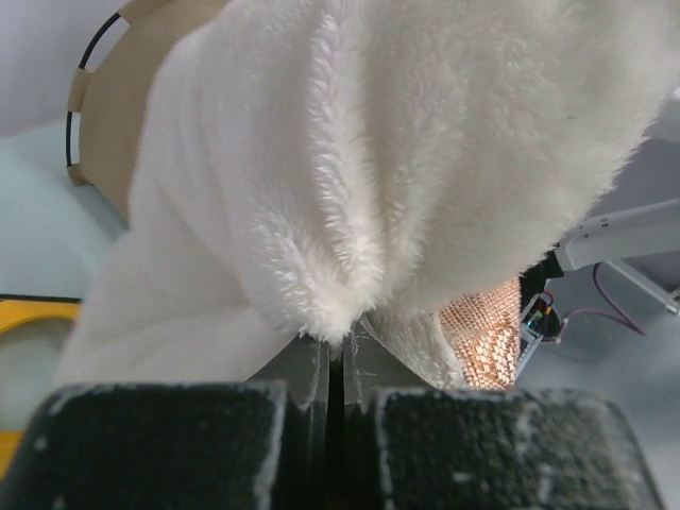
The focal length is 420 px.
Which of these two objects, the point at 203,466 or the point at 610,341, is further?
the point at 610,341

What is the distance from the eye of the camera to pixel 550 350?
0.687 m

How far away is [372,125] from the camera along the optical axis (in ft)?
0.388

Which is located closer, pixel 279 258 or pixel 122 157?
pixel 279 258

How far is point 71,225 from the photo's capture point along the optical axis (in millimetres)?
611

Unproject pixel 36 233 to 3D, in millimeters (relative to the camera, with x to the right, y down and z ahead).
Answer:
(-431, -30, 592)

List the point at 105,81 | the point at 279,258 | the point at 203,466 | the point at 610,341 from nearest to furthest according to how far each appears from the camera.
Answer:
the point at 203,466 < the point at 279,258 < the point at 105,81 < the point at 610,341

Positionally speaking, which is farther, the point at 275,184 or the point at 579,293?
the point at 579,293

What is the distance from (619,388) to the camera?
0.670 m

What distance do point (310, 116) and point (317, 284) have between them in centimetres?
4.5

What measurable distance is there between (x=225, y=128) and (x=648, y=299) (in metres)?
0.943

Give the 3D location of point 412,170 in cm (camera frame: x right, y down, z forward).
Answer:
(2.0, -2.4, 11.9)

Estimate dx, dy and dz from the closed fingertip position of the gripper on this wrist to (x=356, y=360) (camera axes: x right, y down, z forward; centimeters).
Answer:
(0.5, 0.5, -5.9)

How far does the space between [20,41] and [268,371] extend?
0.791 meters

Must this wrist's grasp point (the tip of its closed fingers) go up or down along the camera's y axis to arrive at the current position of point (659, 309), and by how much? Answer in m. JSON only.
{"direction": "down", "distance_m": 0.089}

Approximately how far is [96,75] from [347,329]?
0.566 meters

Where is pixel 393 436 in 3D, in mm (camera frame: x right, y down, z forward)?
(4, 15, 34)

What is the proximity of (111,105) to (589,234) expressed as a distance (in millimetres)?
640

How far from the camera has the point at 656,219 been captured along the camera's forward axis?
517 mm

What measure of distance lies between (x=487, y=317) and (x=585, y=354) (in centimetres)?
66.1

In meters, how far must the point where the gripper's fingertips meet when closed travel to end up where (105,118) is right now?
0.523

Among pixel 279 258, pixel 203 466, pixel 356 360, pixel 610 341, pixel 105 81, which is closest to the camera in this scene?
pixel 203 466

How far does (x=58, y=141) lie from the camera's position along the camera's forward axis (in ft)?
2.309

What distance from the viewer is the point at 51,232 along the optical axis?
59.8cm

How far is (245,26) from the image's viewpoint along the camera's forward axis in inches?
5.26

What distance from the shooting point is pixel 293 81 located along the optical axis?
0.383 feet

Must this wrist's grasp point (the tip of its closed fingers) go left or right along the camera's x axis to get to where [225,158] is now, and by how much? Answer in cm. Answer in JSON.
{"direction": "left", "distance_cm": 3.4}
